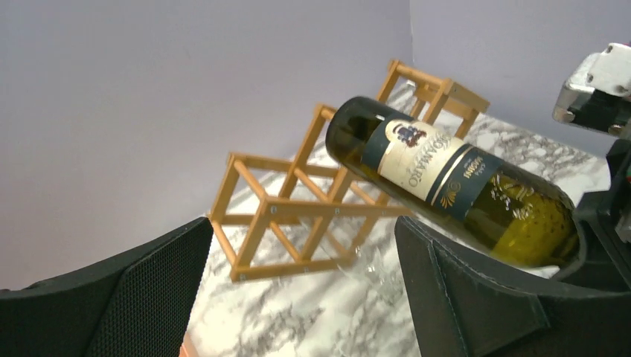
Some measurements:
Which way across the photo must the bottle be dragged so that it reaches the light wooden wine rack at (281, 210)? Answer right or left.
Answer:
left
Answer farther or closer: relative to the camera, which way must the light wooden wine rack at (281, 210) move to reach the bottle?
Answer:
closer
